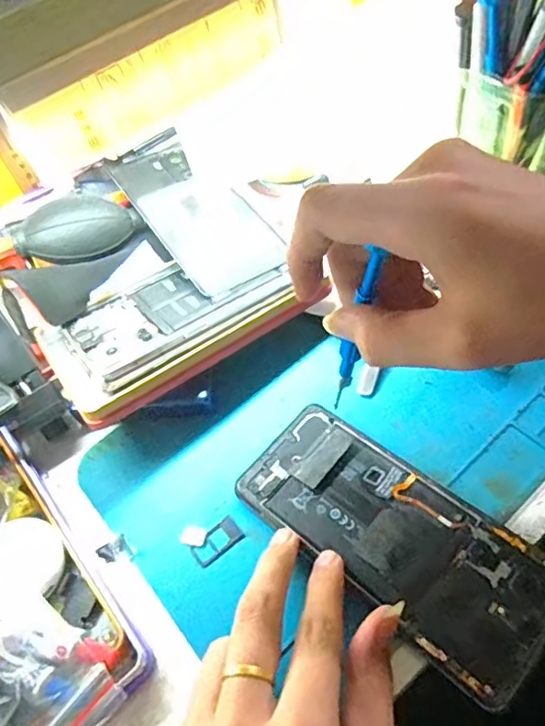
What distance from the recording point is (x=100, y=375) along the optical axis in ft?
1.083

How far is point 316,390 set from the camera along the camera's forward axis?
1.124 feet

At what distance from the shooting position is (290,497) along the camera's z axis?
298 mm

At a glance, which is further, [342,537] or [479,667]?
[342,537]

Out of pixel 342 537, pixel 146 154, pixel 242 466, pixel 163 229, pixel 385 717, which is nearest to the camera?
pixel 385 717

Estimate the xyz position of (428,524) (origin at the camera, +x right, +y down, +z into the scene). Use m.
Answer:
(0.078, 0.081, 0.277)

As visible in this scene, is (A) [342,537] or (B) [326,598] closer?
(B) [326,598]

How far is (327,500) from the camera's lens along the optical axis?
29.4 centimetres

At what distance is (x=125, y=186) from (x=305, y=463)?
0.260 meters

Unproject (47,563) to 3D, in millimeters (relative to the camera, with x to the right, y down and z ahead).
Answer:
(-119, 106, 293)

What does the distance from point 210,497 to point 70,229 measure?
21.4 cm

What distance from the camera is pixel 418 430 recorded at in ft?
1.050

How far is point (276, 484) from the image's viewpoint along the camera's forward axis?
1.000 ft

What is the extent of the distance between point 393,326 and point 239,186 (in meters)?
0.248

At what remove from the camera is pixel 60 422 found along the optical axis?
350 millimetres

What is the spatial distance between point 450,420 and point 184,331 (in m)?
0.169

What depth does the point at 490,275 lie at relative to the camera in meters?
0.189

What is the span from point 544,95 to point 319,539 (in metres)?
0.282

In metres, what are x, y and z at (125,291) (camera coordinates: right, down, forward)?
(-0.103, -0.051, 0.388)

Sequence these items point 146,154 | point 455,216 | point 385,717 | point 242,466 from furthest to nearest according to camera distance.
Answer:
1. point 146,154
2. point 242,466
3. point 385,717
4. point 455,216

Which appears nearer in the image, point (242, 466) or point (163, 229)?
point (242, 466)

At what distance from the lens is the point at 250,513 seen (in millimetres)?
305

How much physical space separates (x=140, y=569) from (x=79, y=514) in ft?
0.175
